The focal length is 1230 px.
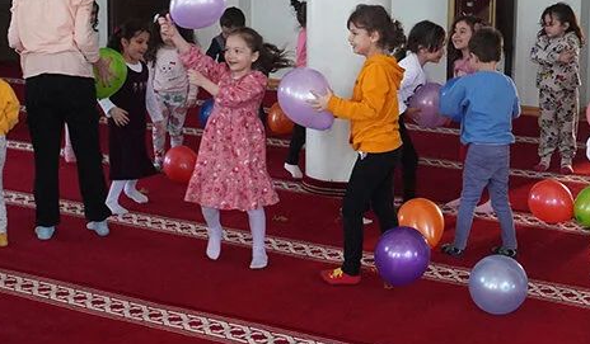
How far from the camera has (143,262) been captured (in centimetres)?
657

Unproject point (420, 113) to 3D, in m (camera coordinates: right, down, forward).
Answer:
(0.79, -0.37, 7.80)

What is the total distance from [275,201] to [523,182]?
2882 mm

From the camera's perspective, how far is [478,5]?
11819 mm

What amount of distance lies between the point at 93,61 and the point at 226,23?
2198 millimetres

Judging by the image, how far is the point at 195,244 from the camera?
6.94 meters

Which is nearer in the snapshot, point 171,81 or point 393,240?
point 393,240

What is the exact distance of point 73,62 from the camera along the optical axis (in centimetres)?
673

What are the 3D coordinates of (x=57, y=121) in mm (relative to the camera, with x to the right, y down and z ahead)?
(-1331, -286, 6897)

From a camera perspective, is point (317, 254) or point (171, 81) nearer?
point (317, 254)

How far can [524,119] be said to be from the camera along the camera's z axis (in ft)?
37.7

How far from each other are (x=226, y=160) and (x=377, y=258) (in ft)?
3.10

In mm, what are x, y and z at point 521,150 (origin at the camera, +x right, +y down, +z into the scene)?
(1824, -174, 9882)

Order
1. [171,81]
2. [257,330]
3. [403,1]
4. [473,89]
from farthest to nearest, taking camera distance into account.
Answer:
1. [403,1]
2. [171,81]
3. [473,89]
4. [257,330]

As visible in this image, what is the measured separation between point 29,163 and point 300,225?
8.77ft

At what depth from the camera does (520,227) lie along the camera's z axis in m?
7.38

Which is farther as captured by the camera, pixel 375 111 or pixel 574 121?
pixel 574 121

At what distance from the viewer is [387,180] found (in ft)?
20.4

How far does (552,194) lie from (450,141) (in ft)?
10.0

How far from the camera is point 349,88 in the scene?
7949mm

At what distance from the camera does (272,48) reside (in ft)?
22.6

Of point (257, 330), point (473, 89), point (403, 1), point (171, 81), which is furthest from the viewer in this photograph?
point (403, 1)

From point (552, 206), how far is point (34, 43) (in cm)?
310
